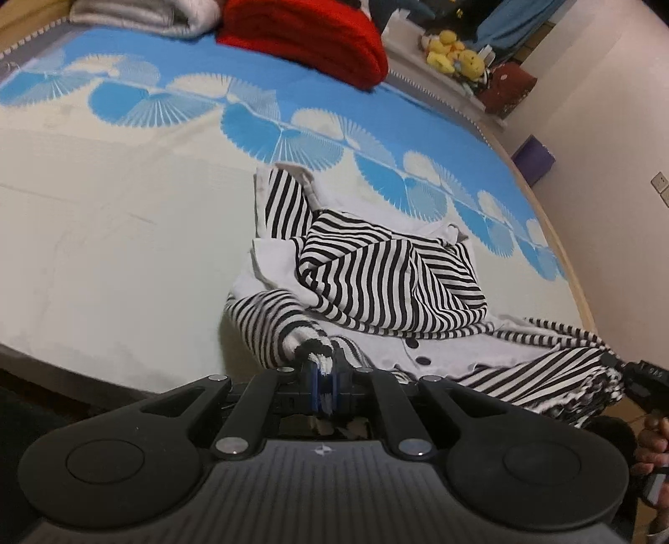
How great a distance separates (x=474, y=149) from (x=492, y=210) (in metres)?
0.46

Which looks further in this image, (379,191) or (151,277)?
(379,191)

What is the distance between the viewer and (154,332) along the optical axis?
284 mm

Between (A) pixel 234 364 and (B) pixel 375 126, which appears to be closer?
(A) pixel 234 364

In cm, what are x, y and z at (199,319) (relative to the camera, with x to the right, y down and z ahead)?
(-13.8, 4.2, 31.4)

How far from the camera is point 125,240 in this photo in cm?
31.3

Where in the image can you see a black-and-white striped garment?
[389, 276]

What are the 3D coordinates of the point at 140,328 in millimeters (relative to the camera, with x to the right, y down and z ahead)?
(-193, 51, 278)

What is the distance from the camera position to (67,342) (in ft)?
0.76

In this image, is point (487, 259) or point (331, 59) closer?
point (487, 259)

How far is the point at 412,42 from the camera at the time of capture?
1.65 metres

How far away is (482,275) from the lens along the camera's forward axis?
0.64 metres

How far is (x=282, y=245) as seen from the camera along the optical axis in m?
0.40

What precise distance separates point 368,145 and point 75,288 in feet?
2.21

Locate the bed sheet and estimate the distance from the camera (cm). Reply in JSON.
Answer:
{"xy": [104, 234], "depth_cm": 30.2}

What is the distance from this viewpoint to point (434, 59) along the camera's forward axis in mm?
1228

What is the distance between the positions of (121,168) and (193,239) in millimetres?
173

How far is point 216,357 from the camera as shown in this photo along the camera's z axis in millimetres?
302

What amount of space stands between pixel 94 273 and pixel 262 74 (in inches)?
27.01
